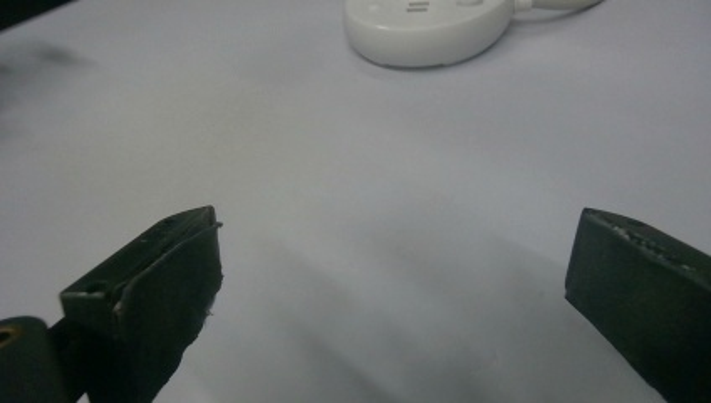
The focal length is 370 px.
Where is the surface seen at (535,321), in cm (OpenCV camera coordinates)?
(6.5, 4.3, 13.1)

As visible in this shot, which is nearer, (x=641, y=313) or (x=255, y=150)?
(x=641, y=313)

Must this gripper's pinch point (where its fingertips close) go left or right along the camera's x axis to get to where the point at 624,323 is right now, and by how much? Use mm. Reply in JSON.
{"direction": "right", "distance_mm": 45}

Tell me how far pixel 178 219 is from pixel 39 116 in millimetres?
307

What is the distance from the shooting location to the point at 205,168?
0.705ft

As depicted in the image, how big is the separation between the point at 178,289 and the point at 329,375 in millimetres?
80

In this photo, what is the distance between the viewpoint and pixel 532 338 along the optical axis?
0.13 meters

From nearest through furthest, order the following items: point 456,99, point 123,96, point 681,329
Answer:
point 681,329, point 456,99, point 123,96

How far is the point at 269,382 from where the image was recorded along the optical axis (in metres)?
0.13

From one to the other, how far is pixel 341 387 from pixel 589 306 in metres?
0.09

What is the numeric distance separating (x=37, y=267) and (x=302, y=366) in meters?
0.16

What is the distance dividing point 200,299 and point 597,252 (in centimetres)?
8.6

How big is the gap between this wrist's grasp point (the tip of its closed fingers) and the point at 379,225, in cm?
5.6

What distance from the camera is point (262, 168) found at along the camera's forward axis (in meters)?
0.21

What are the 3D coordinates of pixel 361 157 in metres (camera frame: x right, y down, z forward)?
(0.004, -0.024, 0.199)

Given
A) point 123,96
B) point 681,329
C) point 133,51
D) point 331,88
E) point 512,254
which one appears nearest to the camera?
point 681,329

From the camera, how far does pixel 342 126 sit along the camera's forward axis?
21.9 cm

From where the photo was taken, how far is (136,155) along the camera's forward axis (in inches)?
9.26

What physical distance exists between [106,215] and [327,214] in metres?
0.13

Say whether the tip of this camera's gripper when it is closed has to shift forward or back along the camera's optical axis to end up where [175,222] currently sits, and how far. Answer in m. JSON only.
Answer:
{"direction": "back", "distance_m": 0.033}

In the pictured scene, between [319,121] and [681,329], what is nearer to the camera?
[681,329]

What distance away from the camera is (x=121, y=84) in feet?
0.99

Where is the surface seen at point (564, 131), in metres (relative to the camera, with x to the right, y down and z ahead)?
(0.108, -0.036, 0.187)

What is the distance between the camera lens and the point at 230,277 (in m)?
0.16

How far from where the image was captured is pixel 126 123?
0.859ft

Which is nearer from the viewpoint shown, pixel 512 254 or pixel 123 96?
pixel 512 254

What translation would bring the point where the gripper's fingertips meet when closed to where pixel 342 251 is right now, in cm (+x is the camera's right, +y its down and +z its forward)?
(-1.4, 1.6, 5.1)
